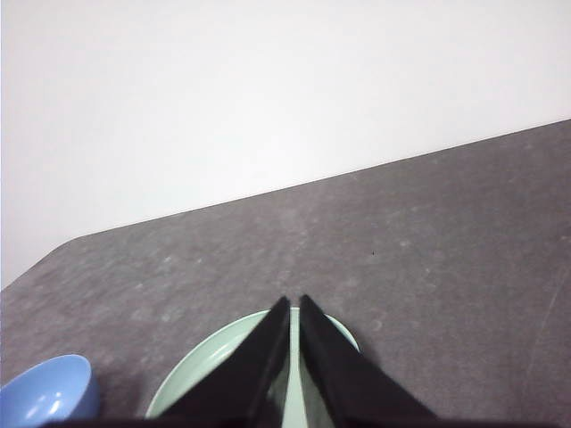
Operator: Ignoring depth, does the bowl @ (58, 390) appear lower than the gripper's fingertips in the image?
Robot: yes
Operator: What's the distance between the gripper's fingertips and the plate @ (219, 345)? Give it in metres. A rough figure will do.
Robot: 0.33
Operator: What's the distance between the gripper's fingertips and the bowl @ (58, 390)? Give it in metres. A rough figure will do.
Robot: 0.44
